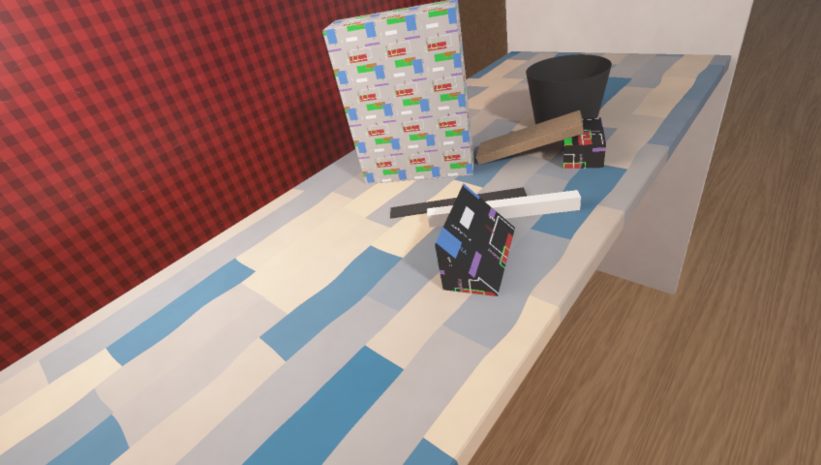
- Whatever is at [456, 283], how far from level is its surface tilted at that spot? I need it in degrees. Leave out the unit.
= 90
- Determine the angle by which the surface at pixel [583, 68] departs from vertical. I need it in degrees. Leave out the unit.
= 9
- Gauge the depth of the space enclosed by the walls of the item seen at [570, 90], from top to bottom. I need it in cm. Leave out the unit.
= 9.1
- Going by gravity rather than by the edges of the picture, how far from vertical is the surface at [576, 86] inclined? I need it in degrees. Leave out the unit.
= 9
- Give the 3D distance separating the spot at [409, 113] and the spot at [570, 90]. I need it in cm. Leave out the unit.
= 26.2
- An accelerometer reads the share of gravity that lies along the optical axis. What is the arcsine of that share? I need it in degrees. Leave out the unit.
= 36
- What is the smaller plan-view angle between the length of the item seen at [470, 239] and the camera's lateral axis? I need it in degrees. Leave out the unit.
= 70
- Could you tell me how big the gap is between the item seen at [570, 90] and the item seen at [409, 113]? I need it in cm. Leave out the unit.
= 12.2
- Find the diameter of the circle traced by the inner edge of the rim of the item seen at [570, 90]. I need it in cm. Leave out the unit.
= 13.3
